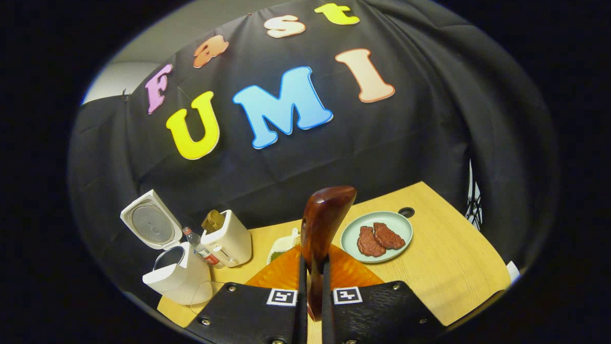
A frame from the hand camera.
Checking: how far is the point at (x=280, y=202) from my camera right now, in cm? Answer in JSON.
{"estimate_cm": 74.6}
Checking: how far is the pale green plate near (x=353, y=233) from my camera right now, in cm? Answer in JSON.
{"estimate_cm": 45.9}
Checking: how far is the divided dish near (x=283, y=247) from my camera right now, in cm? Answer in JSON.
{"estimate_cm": 51.9}
